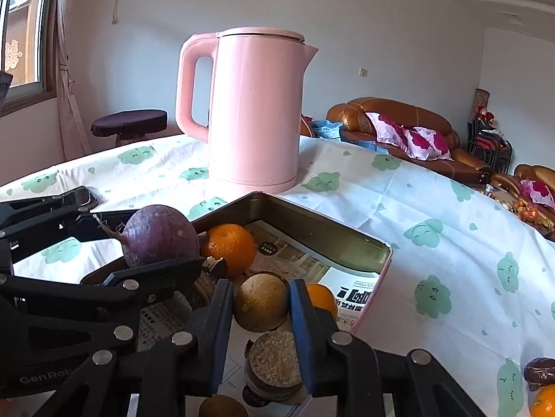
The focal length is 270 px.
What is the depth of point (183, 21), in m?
1.789
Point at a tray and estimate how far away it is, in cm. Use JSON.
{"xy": [316, 249], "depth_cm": 26.1}
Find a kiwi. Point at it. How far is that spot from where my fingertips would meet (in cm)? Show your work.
Where the fingertips would meet: pixel (260, 291), depth ≈ 12.9 cm
Kiwi: pixel (261, 302), depth ≈ 10.9 cm
Forward = object depth − fingertip depth = 10.9 − 12.9 = -2.0 cm
Right of the fingertips ≈ 0.0 cm
Down from the fingertips ≈ -0.1 cm
Total distance = √(forward² + right² + down²) = √((-2.0)² + 0.0² + (-0.1)²) = 2.0 cm
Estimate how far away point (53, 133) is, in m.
1.561
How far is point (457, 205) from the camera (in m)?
0.309
